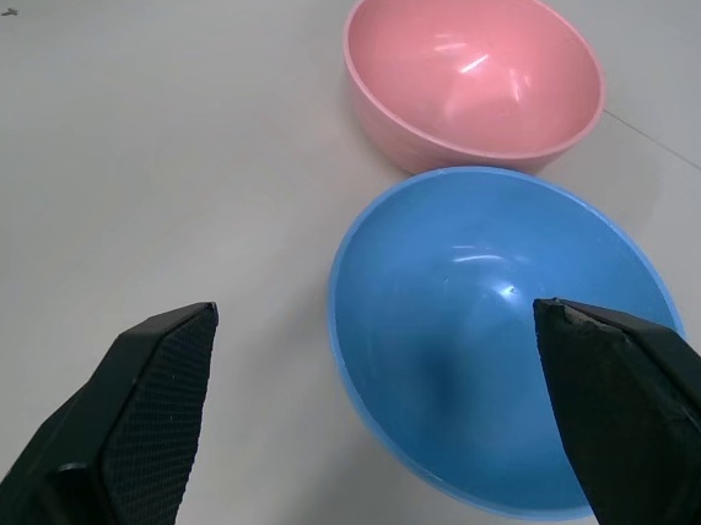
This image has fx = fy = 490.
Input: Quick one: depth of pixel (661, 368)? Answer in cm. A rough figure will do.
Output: 7 cm
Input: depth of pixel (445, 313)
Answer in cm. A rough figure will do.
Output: 22 cm
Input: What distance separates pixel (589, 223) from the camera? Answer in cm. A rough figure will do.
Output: 21 cm
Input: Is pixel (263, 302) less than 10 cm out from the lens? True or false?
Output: false
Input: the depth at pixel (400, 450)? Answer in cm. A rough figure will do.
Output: 13 cm
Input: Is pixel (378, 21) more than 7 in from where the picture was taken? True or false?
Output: true
